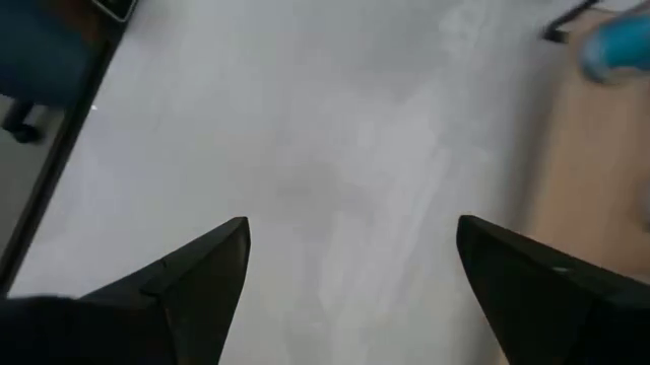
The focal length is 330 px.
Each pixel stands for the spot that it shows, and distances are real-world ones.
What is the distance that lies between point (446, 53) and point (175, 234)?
30.6cm

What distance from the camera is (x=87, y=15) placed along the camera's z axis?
29.8 centimetres

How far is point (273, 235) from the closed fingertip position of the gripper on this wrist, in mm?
210

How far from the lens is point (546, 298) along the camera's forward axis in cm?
7.1

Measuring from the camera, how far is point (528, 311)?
76mm

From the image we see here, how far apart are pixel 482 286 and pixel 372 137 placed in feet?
0.75

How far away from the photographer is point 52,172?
11.98 inches

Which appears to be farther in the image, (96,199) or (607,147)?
(96,199)

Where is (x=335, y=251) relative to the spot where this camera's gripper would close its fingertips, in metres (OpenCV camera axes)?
(0.002, 0.047, 0.201)

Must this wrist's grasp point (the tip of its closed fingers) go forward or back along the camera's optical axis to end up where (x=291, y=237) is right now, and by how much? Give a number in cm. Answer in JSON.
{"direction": "forward", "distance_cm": 20.0}

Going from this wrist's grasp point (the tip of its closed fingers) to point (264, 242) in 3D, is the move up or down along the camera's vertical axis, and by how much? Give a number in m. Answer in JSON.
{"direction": "down", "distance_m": 0.038}

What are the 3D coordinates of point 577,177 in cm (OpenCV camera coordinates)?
(20.9, -0.3, 26.8)

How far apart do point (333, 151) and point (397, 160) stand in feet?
0.20

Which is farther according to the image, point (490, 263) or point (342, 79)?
point (342, 79)

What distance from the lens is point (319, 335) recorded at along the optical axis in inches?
12.22

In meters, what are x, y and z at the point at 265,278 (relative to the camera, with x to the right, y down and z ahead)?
(-0.053, 0.090, 0.309)

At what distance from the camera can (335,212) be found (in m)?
0.31

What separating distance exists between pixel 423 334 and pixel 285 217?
0.17 metres

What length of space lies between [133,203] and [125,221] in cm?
1.9

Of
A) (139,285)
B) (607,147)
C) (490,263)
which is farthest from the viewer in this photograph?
(607,147)

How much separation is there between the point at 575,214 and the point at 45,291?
1.553 ft

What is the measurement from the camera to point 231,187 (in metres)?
0.31

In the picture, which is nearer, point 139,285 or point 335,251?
point 139,285

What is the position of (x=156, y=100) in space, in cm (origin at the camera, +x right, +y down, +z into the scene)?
(-15.3, -7.5, 30.5)

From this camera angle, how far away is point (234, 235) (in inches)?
3.57

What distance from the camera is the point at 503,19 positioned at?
31.0 cm

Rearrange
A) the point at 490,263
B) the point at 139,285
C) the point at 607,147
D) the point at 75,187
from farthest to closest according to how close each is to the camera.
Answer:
the point at 75,187 > the point at 607,147 > the point at 490,263 > the point at 139,285
